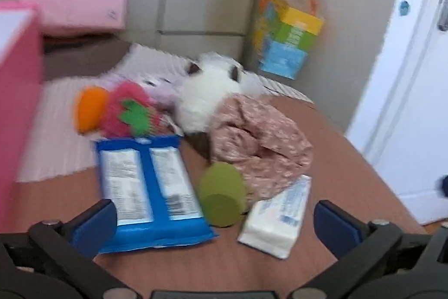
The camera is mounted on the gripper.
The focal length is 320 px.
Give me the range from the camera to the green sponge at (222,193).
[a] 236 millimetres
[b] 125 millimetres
[a]
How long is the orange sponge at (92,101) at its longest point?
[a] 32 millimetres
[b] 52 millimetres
[b]
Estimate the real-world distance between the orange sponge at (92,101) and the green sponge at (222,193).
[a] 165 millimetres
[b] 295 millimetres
[a]
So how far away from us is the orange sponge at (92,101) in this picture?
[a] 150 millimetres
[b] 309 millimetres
[b]
